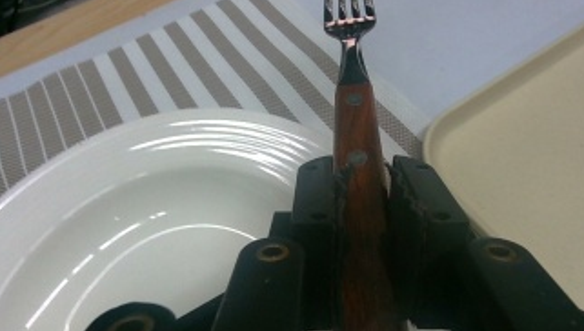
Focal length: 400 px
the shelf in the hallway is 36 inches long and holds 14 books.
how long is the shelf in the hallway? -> the hallway shelf is 36 inches long.
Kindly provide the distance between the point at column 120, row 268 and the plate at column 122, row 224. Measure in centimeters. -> 2.1 cm.
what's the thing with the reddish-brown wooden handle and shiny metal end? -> it's a fork.
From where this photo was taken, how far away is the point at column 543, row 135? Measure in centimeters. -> 20.1 cm.
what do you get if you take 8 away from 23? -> 23 minus 8 is 15.
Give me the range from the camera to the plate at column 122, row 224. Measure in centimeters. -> 20.1 cm.
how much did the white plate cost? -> i can't tell what the plate cost from a photo.
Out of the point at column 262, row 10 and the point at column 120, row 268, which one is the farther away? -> The point at column 262, row 10.
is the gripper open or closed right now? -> closed on a handle
